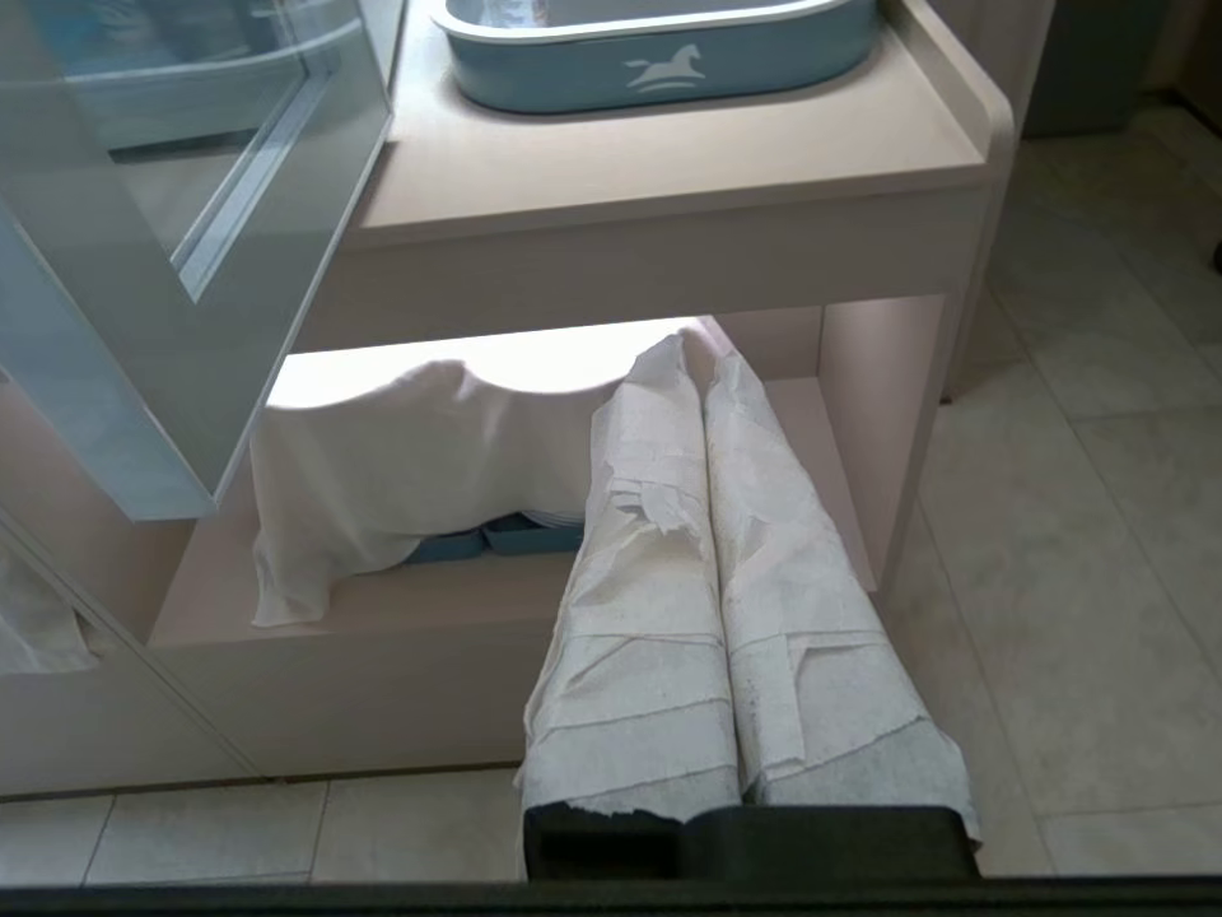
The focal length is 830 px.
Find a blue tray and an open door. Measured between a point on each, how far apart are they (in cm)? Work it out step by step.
Blue tray: at (662, 50), depth ≈ 58.1 cm
Open door: at (64, 255), depth ≈ 26.5 cm
Offset across the image ≈ 30.4 cm
Depth offset = 58.1 - 26.5 = 31.6 cm
Total distance = √(offset across the image² + depth offset²) = √(30.4² + 31.6²) = 43.8 cm
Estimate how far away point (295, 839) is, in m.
1.152
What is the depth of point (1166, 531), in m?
1.346
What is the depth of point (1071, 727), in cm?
115.5
